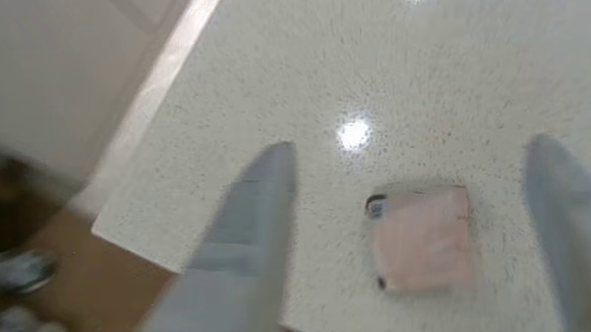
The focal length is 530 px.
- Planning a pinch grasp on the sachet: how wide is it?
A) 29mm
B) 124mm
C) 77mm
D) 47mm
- C) 77mm
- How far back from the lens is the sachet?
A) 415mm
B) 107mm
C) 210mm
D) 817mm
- A) 415mm
